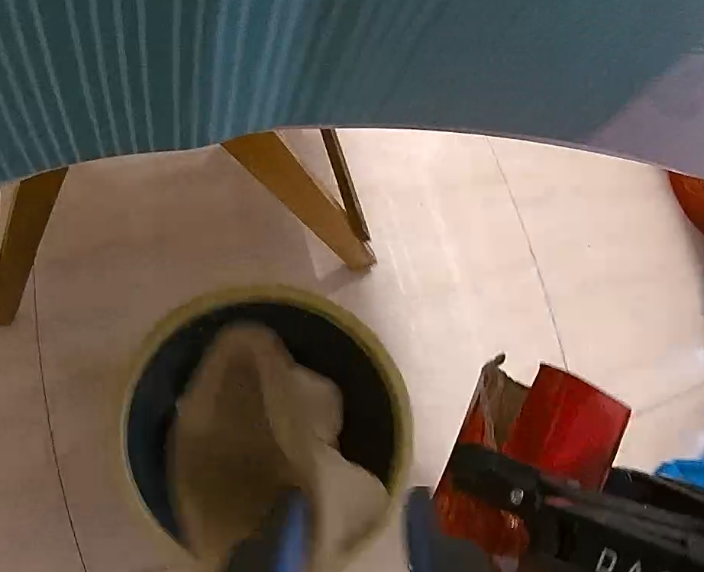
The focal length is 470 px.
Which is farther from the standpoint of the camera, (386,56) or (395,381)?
(395,381)

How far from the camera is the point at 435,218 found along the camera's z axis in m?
0.726

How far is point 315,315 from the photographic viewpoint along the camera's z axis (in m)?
0.387

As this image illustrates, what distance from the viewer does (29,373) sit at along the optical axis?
0.499m

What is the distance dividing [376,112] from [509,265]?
0.679 meters

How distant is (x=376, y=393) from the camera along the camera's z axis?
38.3 cm

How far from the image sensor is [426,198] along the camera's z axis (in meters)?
0.734

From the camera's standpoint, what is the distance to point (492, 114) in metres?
0.119

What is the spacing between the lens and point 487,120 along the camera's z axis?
4.75 inches

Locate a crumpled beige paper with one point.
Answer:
(258,417)

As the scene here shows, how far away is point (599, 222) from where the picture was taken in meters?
0.852

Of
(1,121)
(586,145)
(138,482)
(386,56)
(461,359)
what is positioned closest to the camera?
(1,121)

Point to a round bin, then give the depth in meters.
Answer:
(400,403), 0.355 meters

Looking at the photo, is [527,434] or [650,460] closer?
[527,434]

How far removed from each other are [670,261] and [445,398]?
0.698m

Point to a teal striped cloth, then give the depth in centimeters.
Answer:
(198, 5), 6.4 centimeters

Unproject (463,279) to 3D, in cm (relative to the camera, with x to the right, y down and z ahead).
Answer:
(16.9, -1.2, 70.5)

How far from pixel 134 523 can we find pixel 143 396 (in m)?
0.258

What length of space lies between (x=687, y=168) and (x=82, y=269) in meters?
0.640

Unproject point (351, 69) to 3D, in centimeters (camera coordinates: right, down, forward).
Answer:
(0.0, -4.6, 9.2)
